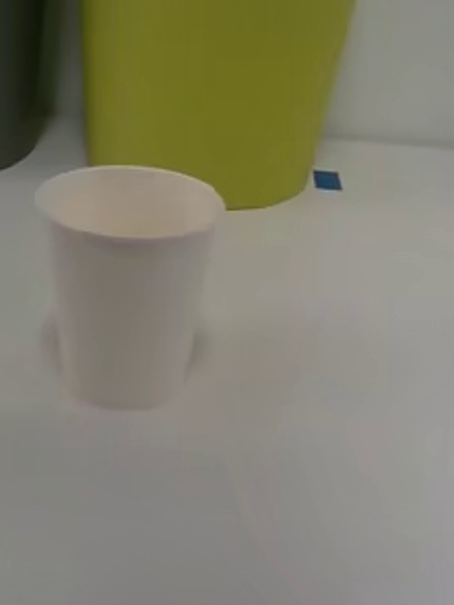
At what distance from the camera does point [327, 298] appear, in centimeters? 43.5 cm
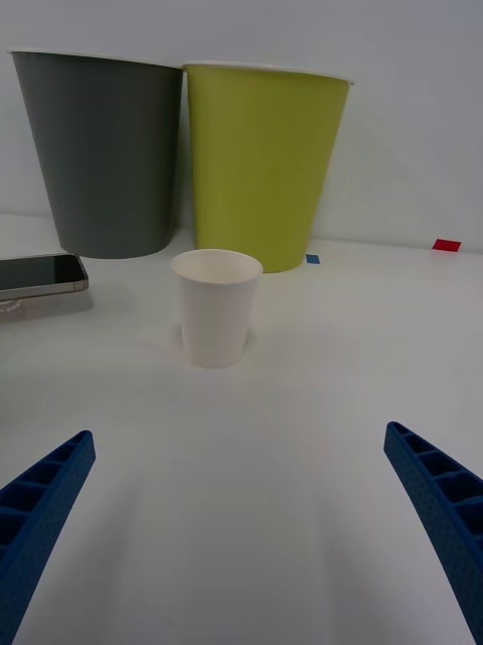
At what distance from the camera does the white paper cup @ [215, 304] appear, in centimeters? 29.0 cm
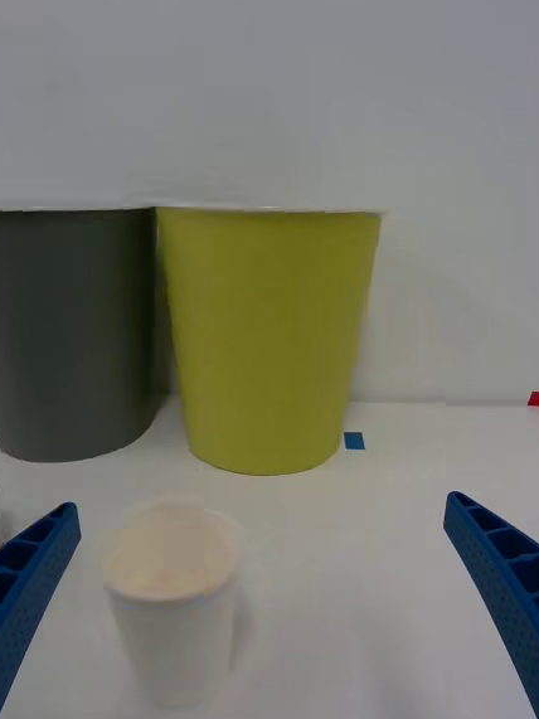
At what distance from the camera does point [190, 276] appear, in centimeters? 38.7 cm
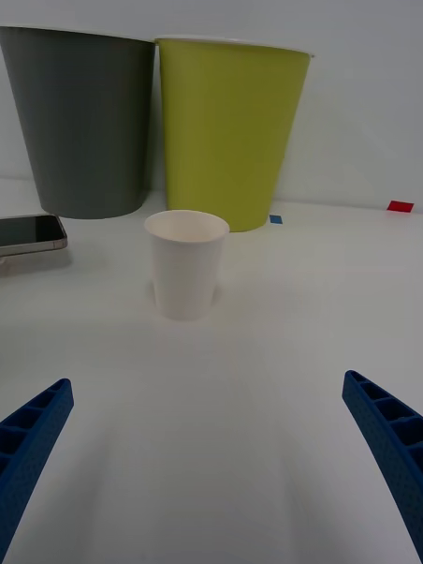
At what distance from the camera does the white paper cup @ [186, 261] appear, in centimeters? 28.9 cm
